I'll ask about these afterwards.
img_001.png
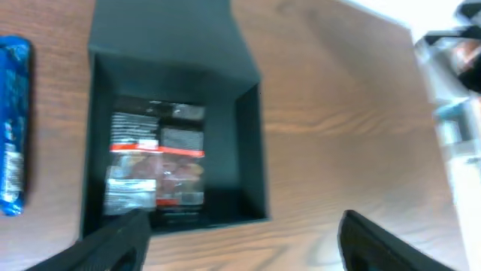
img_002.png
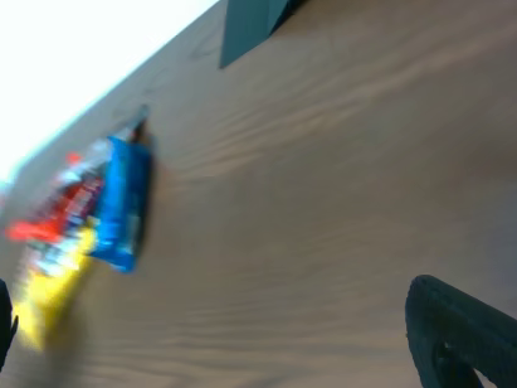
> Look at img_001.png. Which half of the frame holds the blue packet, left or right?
left
